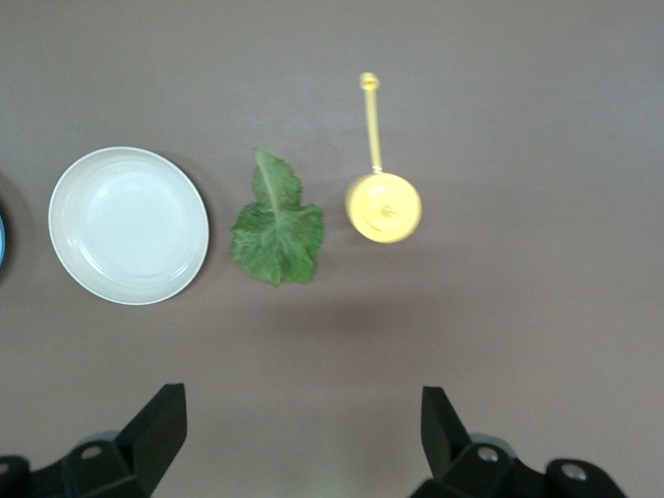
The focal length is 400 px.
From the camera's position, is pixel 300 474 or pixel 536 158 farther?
pixel 300 474

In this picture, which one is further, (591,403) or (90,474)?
(591,403)

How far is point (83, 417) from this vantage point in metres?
0.570

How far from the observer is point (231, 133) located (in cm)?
50.0

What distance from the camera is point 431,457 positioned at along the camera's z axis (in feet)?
0.443

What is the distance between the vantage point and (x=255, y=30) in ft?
1.568

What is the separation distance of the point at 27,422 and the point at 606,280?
2.741ft

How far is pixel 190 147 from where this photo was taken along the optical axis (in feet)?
1.650

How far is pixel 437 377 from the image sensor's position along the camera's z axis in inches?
22.17

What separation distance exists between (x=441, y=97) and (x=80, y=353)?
59.0 cm

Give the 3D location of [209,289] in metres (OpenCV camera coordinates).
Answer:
(-0.168, 0.053, 0.538)

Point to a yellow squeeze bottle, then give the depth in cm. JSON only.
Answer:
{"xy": [384, 205], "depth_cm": 37.2}

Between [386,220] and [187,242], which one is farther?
[187,242]

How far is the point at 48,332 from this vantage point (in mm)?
546

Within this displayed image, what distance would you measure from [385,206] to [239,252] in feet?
0.764

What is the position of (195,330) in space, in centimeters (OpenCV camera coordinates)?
(-19.0, 10.9, 54.8)

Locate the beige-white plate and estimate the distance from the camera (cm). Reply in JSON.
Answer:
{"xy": [128, 224], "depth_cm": 51.3}

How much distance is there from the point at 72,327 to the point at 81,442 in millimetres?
177

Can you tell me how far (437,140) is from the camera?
1.652ft

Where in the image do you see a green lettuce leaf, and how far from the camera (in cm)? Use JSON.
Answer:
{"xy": [276, 222], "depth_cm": 50.3}
